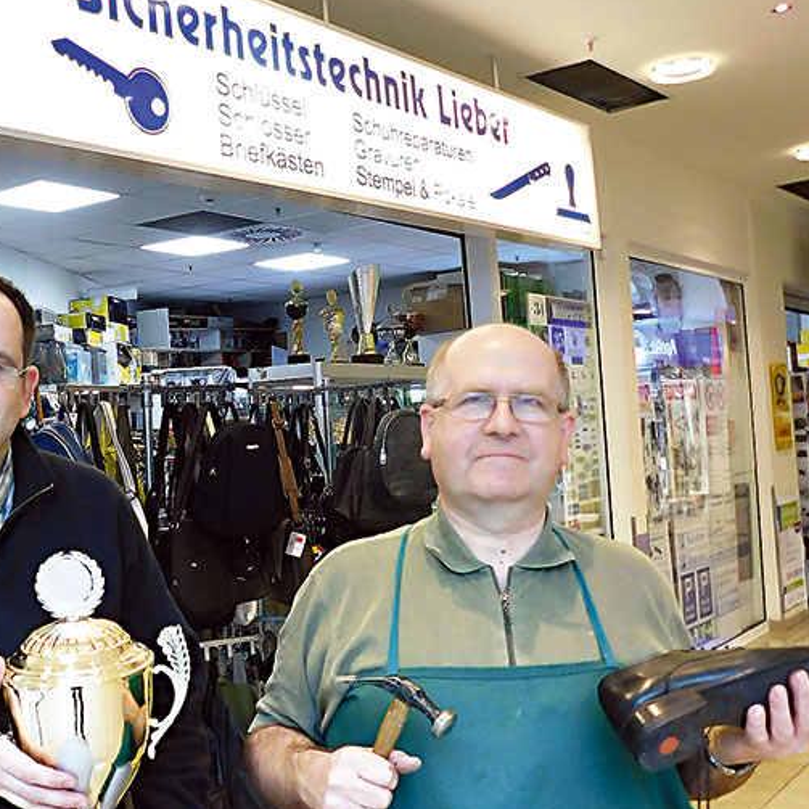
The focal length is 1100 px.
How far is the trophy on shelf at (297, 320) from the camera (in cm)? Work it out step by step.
Edges: (295, 280), (297, 363)
True size: about 33.4 cm
Apparent size = sqrt((297 - 295)^2 + (363 - 280)^2) = 83 px
Distance from the camera = focal length * true size / apparent size = 1100 * 33.4 / 83 = 442.7 cm
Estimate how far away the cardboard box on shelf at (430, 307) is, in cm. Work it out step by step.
Edges: (403, 303), (465, 303)
True size: about 31.5 cm
Apparent size = 465 - 403 = 62 px
Distance from the camera = focal length * true size / apparent size = 1100 * 31.5 / 62 = 558.9 cm
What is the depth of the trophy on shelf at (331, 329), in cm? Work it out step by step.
Edges: (331, 289), (331, 361)
True size: about 29.7 cm
Apparent size = 361 - 289 = 72 px
Distance from the camera = focal length * true size / apparent size = 1100 * 29.7 / 72 = 453.8 cm
